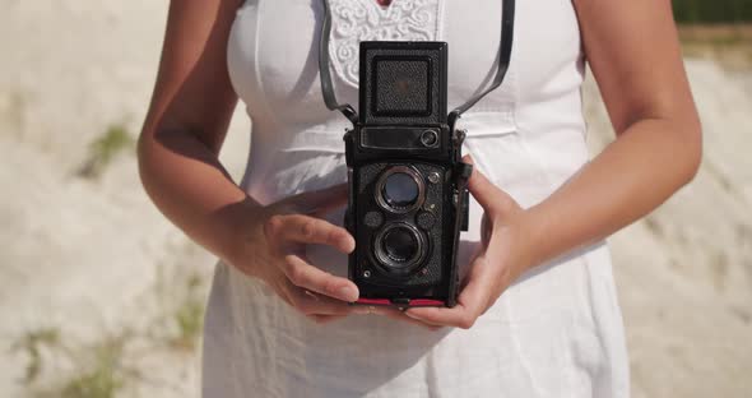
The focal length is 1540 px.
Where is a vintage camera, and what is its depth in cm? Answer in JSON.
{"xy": [405, 179], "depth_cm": 106.4}
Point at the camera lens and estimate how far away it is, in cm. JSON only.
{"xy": [400, 189], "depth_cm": 106.7}
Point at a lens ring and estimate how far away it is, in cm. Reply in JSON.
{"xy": [390, 259], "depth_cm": 107.7}
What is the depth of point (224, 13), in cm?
121.1
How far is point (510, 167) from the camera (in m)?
1.132
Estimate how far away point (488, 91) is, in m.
1.096
